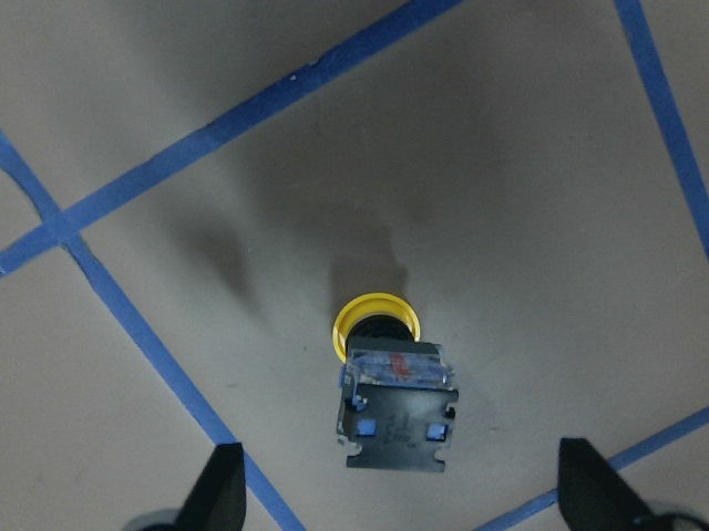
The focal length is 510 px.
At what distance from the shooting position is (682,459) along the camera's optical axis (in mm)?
267

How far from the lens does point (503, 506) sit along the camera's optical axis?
26.6 centimetres

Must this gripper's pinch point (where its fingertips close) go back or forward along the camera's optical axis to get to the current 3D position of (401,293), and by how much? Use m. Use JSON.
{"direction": "forward", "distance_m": 0.068}

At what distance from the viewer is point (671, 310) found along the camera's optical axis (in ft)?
0.79

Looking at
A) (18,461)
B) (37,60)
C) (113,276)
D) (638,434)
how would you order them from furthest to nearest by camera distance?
(638,434), (18,461), (113,276), (37,60)

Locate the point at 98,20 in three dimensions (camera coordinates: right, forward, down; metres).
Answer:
(-0.096, 0.190, -0.092)

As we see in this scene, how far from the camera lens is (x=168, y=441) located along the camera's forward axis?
0.24 m

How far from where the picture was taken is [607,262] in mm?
232

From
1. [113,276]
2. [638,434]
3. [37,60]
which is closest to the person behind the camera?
[37,60]

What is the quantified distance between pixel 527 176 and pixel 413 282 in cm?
6.6

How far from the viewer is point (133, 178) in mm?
206

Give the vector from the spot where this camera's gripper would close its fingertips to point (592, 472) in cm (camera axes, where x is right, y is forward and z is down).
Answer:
(4.4, -3.7, -0.8)

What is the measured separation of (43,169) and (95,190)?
0.068ft

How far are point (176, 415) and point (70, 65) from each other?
0.501 feet

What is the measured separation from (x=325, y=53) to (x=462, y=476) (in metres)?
0.21

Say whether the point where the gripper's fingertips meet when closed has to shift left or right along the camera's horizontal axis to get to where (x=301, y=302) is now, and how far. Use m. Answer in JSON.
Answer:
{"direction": "left", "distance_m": 0.037}

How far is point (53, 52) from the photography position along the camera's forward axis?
19.1cm

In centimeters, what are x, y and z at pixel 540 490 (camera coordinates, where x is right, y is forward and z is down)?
(9.4, 26.5, 11.5)

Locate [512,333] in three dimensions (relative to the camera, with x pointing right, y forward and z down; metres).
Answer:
(0.072, 0.238, 0.031)

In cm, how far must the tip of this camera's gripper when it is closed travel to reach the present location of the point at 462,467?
11.3

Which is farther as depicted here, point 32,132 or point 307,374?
point 307,374

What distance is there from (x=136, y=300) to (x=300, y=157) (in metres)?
0.09

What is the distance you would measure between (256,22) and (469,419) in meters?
0.20

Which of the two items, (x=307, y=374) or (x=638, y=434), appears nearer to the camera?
(x=307, y=374)

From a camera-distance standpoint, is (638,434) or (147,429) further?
(638,434)

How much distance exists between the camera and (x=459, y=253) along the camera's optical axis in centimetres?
22.6

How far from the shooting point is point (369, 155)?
8.29 inches
